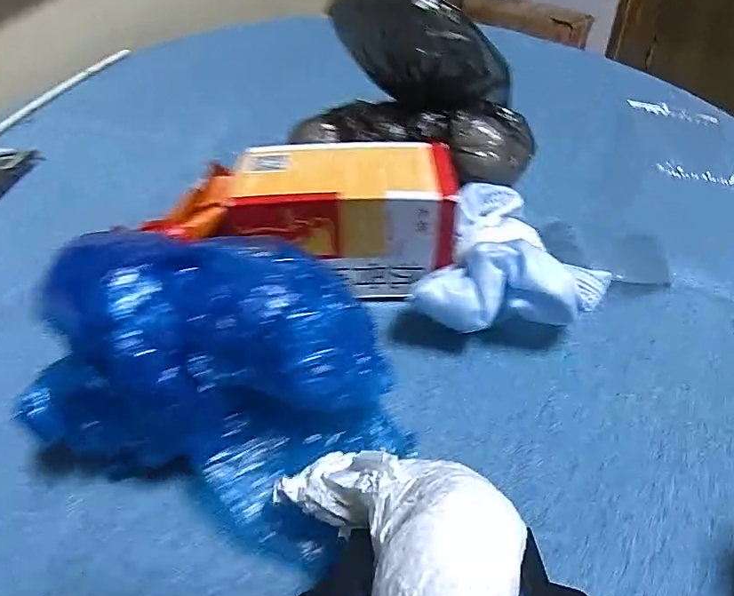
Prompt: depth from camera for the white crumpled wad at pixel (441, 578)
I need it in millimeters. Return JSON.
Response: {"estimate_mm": 82}

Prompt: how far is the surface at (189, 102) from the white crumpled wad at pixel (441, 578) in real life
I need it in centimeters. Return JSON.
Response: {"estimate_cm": 39}

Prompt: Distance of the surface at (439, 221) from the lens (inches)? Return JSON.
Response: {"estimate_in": 8}

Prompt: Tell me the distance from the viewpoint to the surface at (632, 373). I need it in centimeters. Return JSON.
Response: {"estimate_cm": 19}

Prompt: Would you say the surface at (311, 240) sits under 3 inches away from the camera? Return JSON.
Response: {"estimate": false}

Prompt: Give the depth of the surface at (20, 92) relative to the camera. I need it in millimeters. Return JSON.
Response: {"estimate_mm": 455}

